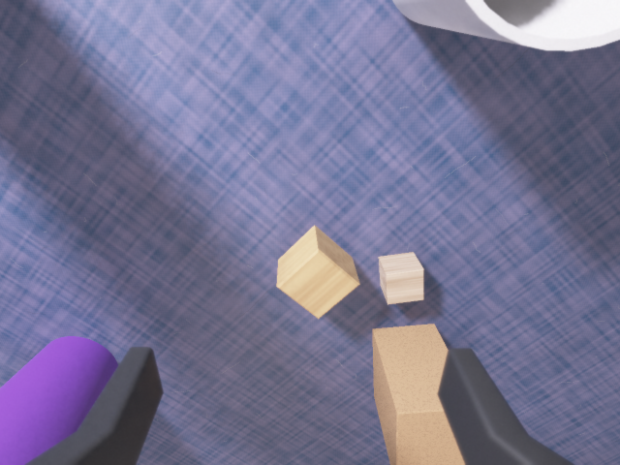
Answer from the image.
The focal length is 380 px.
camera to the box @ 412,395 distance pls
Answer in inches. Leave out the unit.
9.3

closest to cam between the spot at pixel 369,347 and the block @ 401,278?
block @ 401,278

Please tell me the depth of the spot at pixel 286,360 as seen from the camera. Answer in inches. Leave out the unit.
12.0

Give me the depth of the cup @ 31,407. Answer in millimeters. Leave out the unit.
219

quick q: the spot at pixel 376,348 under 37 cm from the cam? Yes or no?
yes

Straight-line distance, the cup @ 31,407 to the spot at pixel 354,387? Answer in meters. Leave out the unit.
0.230

